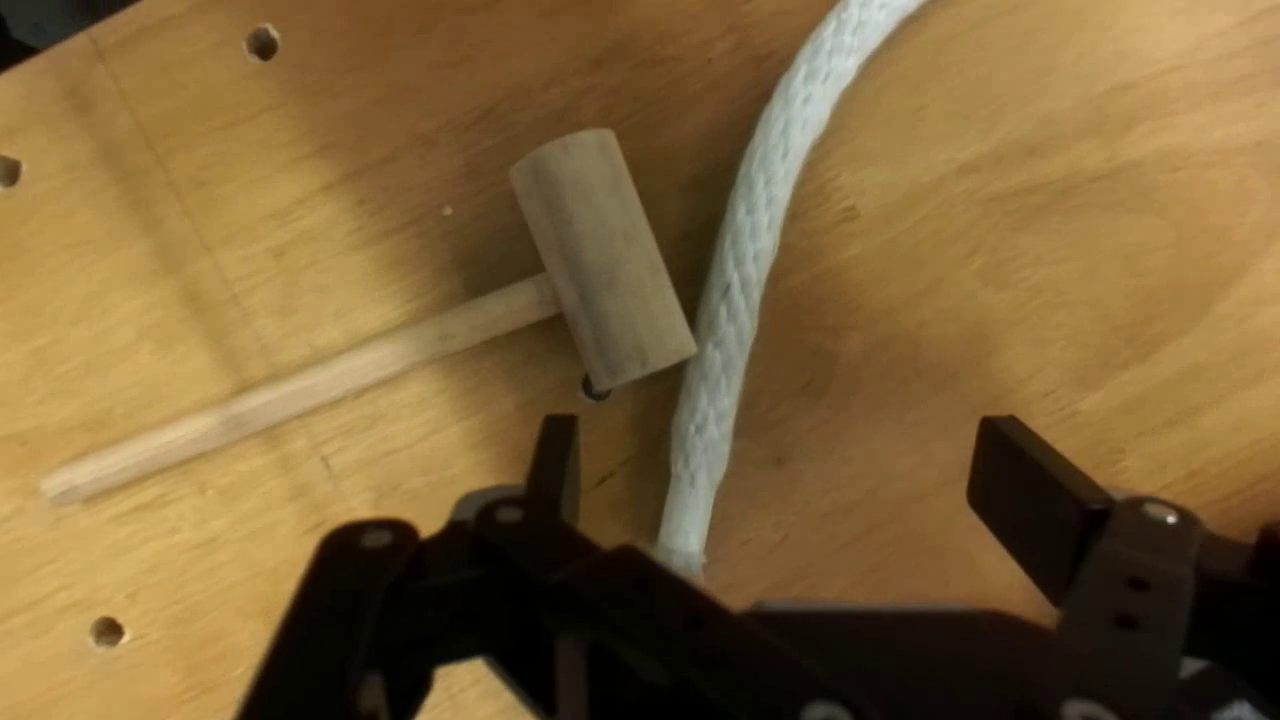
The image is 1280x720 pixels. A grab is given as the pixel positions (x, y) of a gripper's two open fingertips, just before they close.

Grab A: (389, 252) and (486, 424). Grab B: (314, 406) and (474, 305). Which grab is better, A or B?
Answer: A

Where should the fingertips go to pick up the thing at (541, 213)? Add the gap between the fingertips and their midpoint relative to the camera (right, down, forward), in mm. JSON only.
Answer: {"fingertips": [[439, 249], [445, 421]], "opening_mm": 49, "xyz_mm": [-57, -8, 207]}

